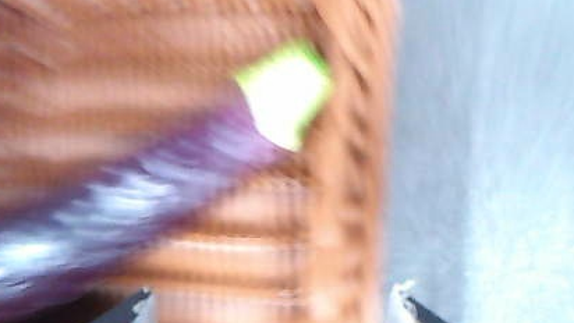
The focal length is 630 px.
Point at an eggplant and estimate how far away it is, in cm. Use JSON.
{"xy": [106, 215], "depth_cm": 21.2}
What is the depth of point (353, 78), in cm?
17.6
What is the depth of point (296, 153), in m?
0.23
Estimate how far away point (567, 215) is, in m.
0.21
